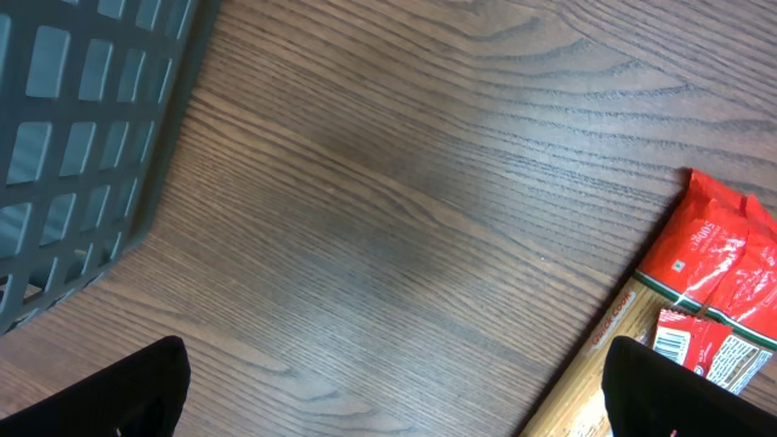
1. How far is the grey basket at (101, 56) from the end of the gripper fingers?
approximately 17.5 centimeters
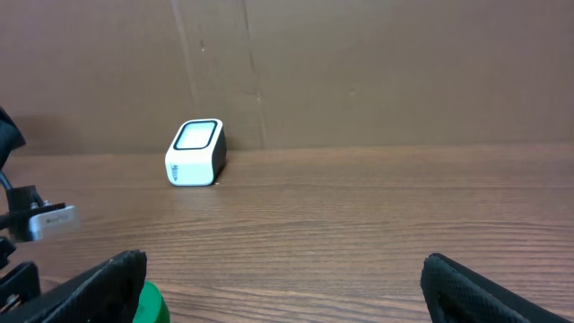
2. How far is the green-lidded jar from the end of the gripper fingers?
approximately 16.1 centimeters
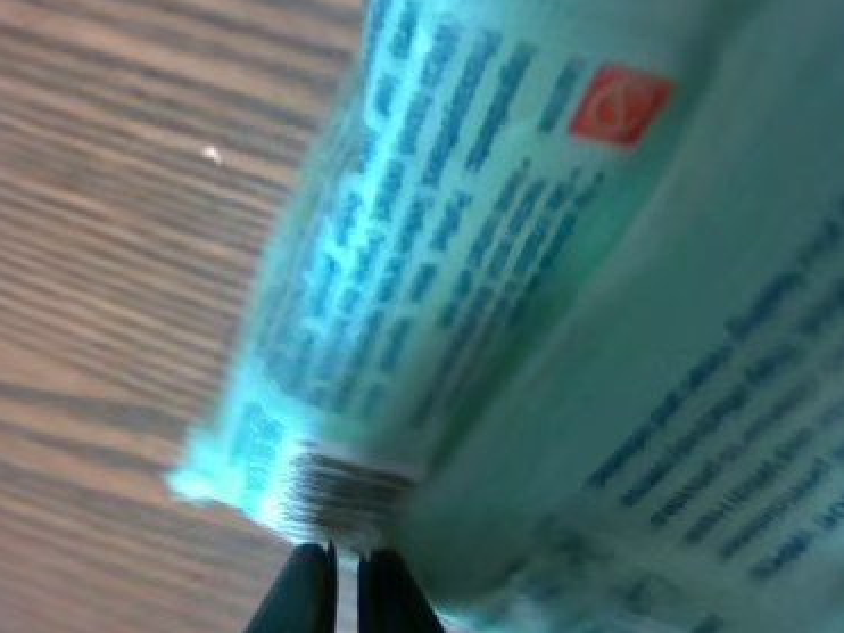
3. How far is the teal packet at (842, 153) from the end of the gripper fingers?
approximately 7.2 centimeters
